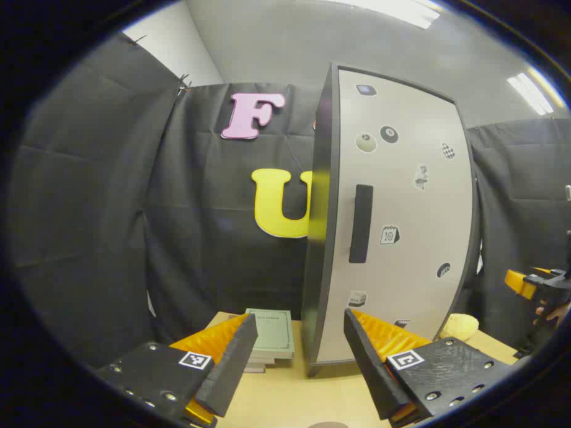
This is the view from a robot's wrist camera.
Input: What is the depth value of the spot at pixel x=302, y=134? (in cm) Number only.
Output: 89.2
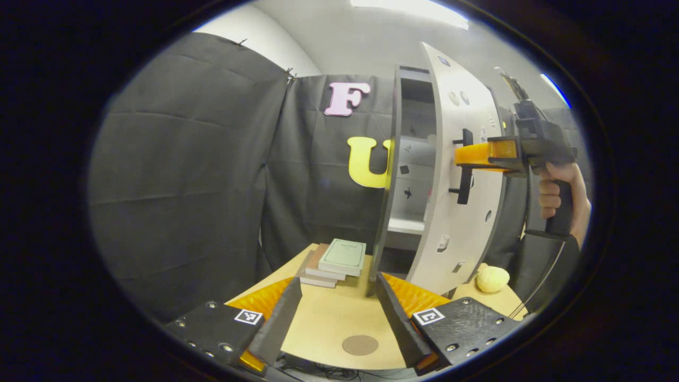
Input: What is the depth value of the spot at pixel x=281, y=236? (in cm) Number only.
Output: 104.2
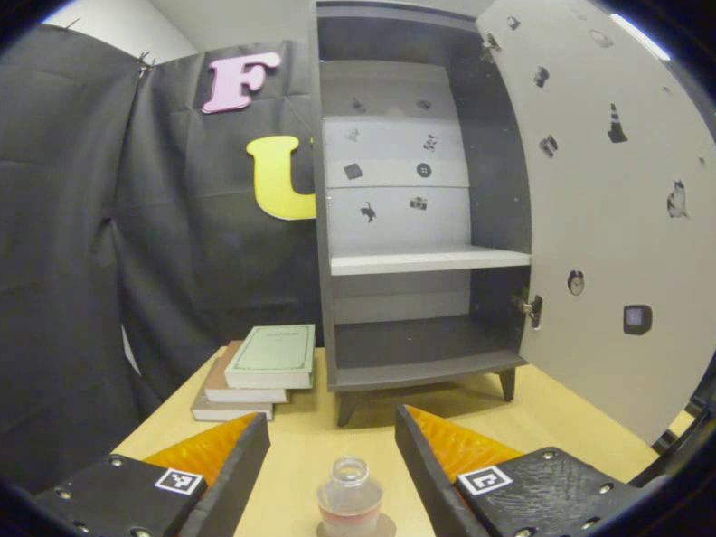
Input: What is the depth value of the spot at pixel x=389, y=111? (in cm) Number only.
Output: 67.2
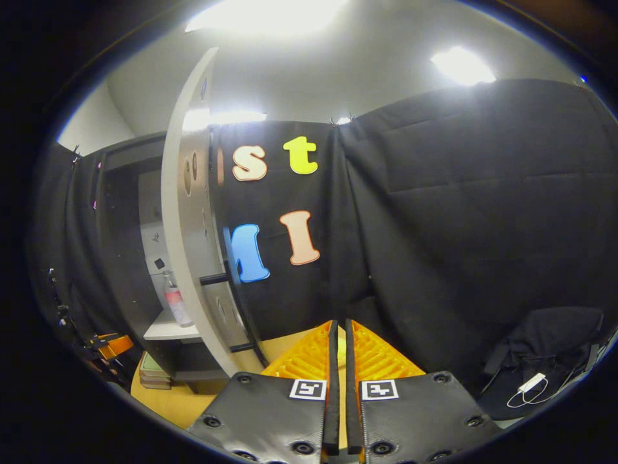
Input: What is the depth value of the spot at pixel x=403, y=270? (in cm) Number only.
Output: 84.7
